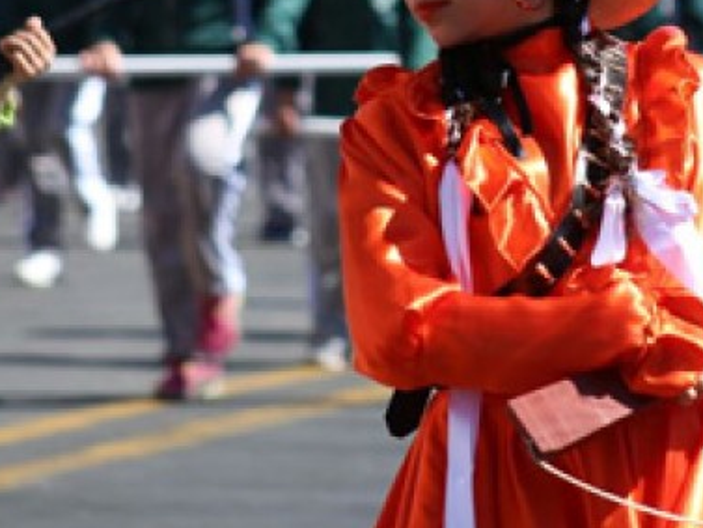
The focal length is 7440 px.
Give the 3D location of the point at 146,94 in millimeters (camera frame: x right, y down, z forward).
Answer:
(-690, -571, 25020)

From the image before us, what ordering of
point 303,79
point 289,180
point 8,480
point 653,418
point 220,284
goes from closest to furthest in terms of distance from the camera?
point 653,418 < point 8,480 < point 220,284 < point 303,79 < point 289,180

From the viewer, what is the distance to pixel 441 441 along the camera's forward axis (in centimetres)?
986

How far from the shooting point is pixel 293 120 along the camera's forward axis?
27468 millimetres

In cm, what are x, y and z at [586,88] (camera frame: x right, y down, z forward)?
(32, -24, 1010)

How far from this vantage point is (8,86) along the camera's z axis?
14224 mm

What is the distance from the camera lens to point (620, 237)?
987 centimetres

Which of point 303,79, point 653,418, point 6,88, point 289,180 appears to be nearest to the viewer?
point 653,418

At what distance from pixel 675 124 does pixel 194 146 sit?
14857 mm

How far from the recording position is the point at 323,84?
90.4 ft

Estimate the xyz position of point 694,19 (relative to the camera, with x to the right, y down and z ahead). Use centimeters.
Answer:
(144, -103, 3127)

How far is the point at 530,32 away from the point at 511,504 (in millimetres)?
712

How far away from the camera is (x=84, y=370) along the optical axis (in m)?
25.4

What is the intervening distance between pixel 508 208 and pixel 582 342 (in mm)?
449

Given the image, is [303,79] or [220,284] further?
[303,79]

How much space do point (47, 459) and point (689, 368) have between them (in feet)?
39.1

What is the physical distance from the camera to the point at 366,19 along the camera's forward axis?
92.1 feet

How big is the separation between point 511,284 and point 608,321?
36cm

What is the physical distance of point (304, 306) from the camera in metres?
29.8

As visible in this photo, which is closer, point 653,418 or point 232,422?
point 653,418

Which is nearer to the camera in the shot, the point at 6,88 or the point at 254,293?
the point at 6,88

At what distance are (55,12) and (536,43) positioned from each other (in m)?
21.7

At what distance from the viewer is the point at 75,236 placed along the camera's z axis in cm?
3605
